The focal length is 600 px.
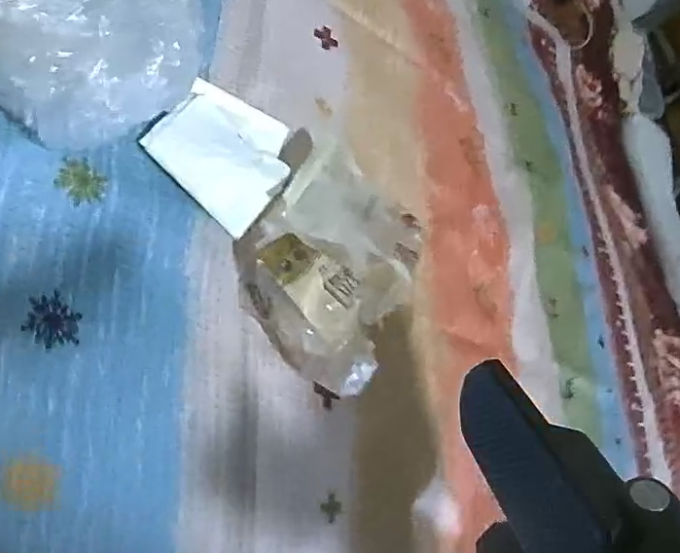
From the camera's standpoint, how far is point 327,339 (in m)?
0.270

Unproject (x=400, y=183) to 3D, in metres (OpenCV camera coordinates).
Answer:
(0.042, -0.063, 0.409)

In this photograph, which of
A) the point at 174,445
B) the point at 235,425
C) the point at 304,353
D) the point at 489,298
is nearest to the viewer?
the point at 174,445

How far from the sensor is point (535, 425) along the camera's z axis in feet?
0.317

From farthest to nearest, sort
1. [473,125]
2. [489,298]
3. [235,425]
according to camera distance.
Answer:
[473,125] → [489,298] → [235,425]

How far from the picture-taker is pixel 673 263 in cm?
97.6

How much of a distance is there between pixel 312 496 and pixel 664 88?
1.336m

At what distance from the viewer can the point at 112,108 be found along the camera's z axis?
0.201 m

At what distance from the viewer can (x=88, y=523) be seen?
7.10 inches

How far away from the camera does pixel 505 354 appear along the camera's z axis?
464mm

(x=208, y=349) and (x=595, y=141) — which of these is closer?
(x=208, y=349)

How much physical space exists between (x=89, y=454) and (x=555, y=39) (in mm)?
1052

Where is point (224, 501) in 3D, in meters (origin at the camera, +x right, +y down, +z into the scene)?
(-0.043, 0.092, 0.227)

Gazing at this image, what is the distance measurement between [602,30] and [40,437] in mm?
1281

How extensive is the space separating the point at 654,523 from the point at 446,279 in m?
0.351

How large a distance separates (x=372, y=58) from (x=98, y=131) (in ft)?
0.916

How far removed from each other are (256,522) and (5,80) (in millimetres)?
200

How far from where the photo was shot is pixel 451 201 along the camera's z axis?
464 mm

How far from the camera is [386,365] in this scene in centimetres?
33.8

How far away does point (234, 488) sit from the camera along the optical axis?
23.3cm

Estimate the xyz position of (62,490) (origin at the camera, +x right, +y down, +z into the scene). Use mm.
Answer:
(-90, 75, 178)

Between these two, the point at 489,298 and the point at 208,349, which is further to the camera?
the point at 489,298
